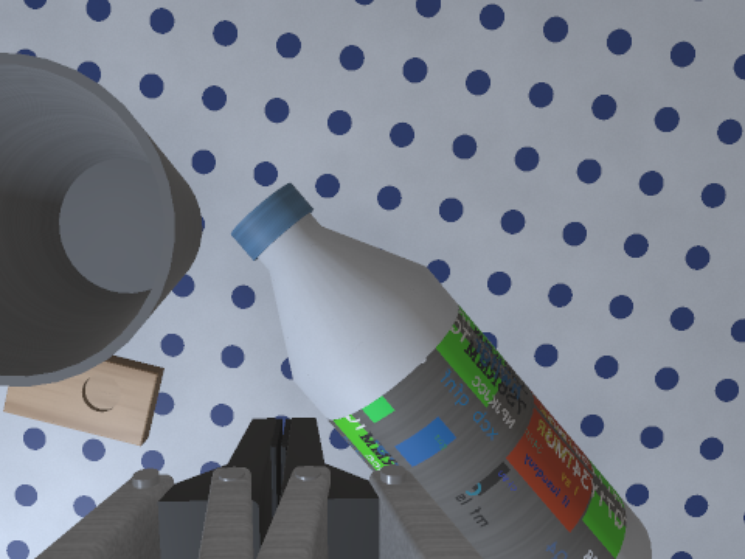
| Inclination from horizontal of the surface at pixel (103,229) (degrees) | 0 |
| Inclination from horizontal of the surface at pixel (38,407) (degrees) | 0 |
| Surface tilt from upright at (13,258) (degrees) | 9 |
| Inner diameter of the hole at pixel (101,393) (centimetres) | 1.7 |
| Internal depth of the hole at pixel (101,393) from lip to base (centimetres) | 0.3 |
